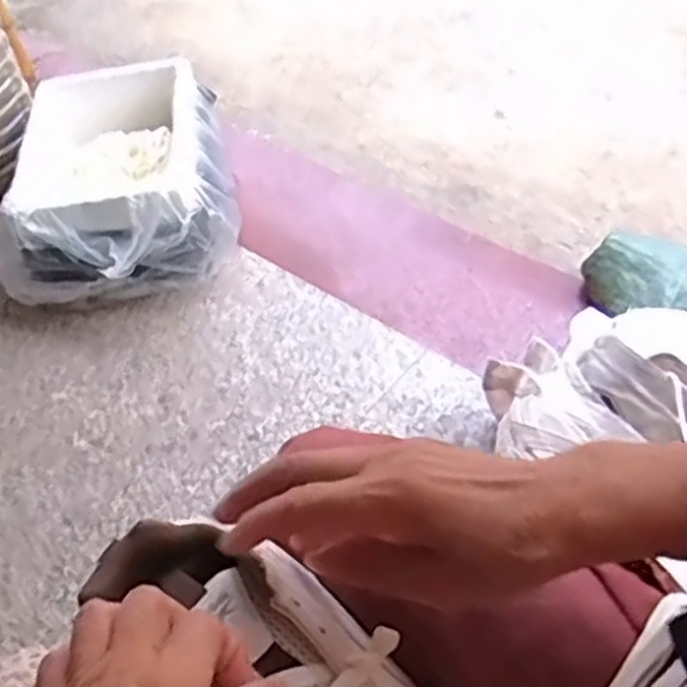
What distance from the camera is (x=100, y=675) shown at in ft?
0.967

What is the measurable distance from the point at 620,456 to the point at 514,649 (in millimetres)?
109

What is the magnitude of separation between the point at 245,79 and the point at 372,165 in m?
0.395

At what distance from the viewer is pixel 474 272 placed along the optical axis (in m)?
1.145

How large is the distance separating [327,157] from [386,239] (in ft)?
0.783

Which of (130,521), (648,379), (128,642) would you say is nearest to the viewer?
(128,642)

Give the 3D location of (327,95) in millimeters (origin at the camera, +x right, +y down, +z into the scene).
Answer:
(-31, -478, 1545)

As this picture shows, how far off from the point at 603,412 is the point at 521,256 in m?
0.394

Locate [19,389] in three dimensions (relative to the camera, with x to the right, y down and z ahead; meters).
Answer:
(-0.439, 0.063, 1.066)

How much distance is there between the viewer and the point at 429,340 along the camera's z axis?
3.551 feet

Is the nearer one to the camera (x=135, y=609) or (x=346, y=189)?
(x=135, y=609)

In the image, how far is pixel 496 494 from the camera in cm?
32.7

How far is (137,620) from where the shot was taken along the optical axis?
0.318 metres

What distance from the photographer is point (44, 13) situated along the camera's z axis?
180.9 centimetres

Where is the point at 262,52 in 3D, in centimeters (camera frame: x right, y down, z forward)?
(-16.5, -59.4, 163.1)

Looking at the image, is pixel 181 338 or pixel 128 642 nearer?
pixel 128 642

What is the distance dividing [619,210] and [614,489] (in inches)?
41.04

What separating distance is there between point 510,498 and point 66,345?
918 millimetres

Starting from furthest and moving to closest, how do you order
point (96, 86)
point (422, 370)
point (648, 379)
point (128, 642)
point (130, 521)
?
point (96, 86)
point (422, 370)
point (130, 521)
point (648, 379)
point (128, 642)

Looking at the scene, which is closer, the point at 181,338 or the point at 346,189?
the point at 181,338

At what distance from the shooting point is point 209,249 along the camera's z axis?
3.622ft

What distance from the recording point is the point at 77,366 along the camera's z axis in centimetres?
109.1

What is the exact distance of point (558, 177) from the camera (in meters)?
1.360
